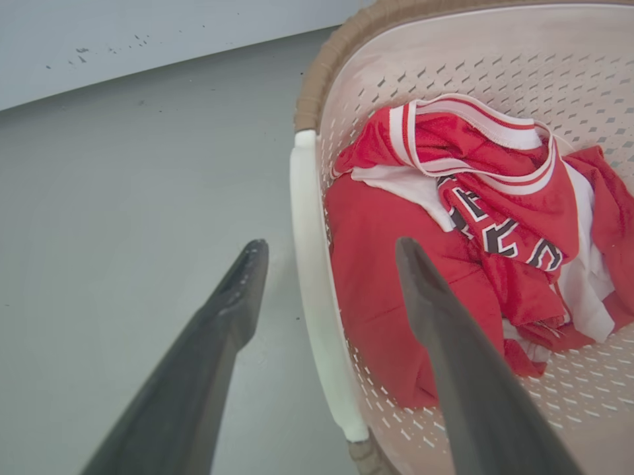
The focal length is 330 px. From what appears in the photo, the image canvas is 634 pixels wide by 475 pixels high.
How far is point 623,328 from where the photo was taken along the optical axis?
247 mm

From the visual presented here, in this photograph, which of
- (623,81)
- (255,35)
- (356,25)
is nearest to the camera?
(356,25)

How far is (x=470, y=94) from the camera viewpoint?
0.737 feet

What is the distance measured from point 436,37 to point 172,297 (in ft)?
0.94

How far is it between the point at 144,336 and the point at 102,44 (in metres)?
0.25

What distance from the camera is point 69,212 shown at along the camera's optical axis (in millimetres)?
304

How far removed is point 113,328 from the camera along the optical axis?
0.985 ft

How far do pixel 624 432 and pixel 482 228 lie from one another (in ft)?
0.48

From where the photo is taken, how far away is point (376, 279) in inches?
9.29

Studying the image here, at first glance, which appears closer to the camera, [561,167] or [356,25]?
[356,25]

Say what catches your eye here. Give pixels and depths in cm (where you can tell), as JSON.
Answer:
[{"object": "jersey", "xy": [382, 297], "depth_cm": 23.2}, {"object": "handle", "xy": [313, 297]}]

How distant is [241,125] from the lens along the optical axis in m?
0.30

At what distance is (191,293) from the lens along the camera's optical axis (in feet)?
0.99

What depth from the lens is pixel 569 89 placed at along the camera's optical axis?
0.22 meters

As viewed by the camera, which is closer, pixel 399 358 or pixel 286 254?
pixel 399 358

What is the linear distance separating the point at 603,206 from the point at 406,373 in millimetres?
233

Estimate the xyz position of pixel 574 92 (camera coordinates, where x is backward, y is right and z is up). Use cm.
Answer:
(-22.6, 19.9, 11.2)

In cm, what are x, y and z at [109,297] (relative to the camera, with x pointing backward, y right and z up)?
(-30.2, -18.5, -5.4)
